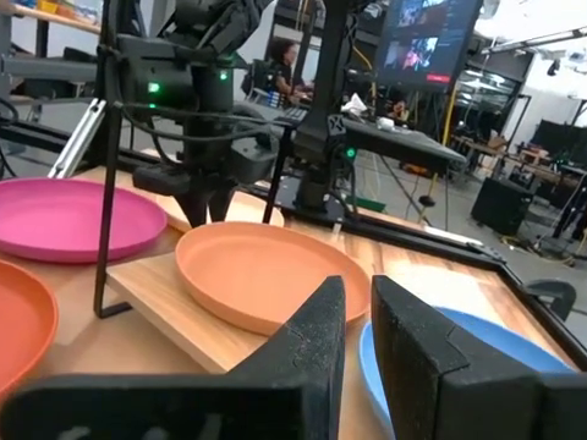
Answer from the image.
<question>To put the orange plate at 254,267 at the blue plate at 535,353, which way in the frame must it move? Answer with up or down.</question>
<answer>down</answer>
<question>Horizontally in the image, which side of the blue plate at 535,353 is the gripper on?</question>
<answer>left</answer>
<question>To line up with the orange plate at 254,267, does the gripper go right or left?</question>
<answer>left</answer>
